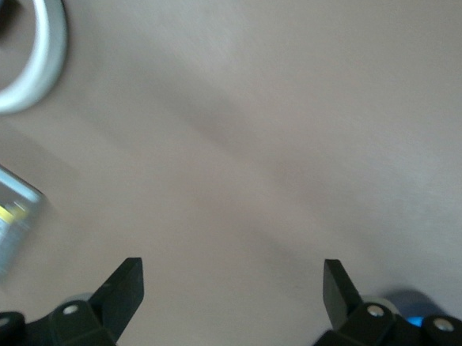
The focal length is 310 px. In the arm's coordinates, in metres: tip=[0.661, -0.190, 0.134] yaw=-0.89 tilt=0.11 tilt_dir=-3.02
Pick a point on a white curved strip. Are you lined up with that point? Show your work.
White curved strip: at (39, 73)
Where the gripper would land: (250, 197)
Error right in the picture: about -0.184 m
Error up in the picture: about 0.121 m
Picture right, in the arm's axes = (cos(yaw), sin(yaw)) = (cos(-0.89), sin(-0.89)) = (0.629, -0.777)
Picture up, in the arm's axes = (-sin(yaw), cos(yaw)) = (0.777, 0.629)
Move = error right * picture right + error up * picture up = -0.184 * (0.629, -0.777) + 0.121 * (0.777, 0.629) = (-0.022, 0.219) m
New position = tip + move = (0.661, -0.190) + (-0.022, 0.219) = (0.639, 0.029) m
Distance to move = sqrt((-0.022)^2 + 0.219^2) = 0.220 m
Lined up (within 0.02 m)? 0.220 >= 0.02, so no
